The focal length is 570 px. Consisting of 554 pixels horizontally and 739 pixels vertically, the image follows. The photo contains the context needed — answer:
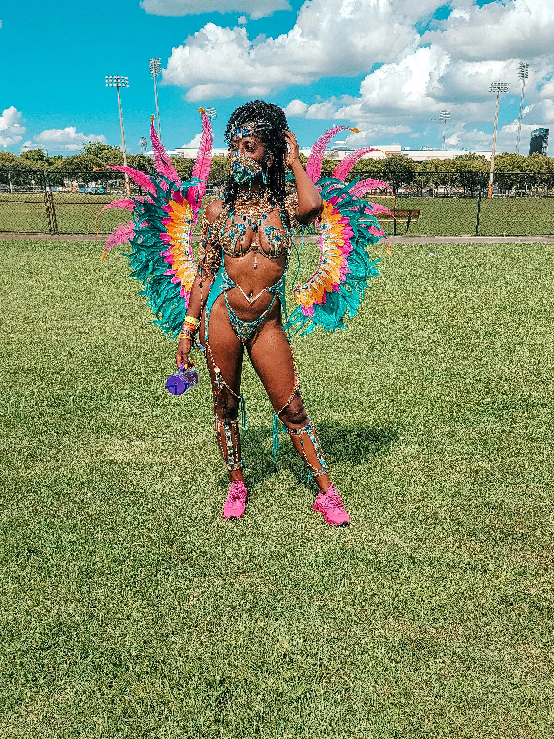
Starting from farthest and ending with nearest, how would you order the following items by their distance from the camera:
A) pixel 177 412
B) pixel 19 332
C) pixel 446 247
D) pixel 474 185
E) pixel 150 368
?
pixel 474 185 → pixel 446 247 → pixel 19 332 → pixel 150 368 → pixel 177 412

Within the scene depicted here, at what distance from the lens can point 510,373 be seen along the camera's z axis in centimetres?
635

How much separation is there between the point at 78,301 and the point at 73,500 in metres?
6.93

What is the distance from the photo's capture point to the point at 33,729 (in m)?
2.23

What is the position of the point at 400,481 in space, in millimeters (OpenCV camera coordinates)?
(904, 815, 4164)

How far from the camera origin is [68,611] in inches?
112

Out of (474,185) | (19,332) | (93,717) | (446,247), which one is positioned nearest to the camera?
(93,717)

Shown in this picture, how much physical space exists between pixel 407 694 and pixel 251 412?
3.31 metres

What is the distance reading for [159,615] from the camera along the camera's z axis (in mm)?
2842

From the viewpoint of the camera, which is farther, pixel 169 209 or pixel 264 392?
pixel 264 392

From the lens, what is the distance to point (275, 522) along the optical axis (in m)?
3.66

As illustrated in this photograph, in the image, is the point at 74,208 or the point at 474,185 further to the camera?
the point at 474,185

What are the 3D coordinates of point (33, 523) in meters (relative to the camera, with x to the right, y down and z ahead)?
(-1.55, 0.98, 3.63)

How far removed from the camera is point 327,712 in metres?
2.28

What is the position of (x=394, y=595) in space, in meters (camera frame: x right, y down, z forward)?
(0.61, 1.17, 2.96)

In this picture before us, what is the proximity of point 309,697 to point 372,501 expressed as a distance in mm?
1683

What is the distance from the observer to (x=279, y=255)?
10.8ft

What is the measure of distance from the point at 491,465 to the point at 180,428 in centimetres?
263

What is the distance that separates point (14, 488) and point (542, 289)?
31.8 feet

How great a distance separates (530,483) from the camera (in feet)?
13.5

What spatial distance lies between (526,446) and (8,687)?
397 cm

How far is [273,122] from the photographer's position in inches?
123

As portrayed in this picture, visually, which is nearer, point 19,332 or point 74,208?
point 19,332
